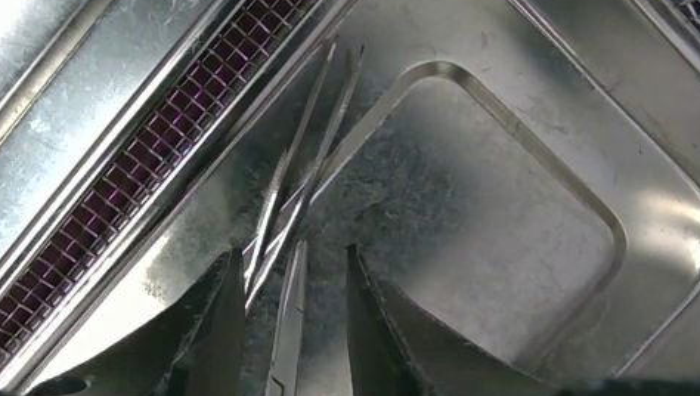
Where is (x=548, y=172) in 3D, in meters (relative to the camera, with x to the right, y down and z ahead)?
(0.060, -0.008, 0.200)

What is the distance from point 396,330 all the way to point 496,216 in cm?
11.0

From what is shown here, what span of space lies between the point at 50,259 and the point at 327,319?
0.085 metres

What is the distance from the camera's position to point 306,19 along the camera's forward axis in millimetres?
139

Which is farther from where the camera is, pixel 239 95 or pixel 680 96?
pixel 680 96

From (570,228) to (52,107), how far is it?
0.159 meters

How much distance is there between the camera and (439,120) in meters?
0.191

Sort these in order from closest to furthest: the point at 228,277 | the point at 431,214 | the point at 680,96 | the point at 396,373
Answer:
1. the point at 396,373
2. the point at 228,277
3. the point at 680,96
4. the point at 431,214

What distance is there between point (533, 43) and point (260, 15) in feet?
0.300

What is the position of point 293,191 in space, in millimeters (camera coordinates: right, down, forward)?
(-17, -2, 187)

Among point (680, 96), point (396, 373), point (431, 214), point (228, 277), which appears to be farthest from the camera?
point (431, 214)

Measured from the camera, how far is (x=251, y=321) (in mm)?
190

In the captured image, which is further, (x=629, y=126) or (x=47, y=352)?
(x=629, y=126)

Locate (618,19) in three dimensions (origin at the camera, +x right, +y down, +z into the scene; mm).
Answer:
(66, -44, 162)

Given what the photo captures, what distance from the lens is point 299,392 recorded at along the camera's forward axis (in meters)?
0.196

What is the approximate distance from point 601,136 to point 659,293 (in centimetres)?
5.4

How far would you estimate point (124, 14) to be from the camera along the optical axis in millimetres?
170

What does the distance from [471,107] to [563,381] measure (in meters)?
0.093

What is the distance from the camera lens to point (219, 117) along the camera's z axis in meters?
0.140

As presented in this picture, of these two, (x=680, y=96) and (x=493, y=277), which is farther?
(x=493, y=277)

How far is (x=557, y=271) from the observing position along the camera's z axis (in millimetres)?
206

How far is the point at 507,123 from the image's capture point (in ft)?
0.640

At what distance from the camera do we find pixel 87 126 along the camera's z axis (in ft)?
0.570
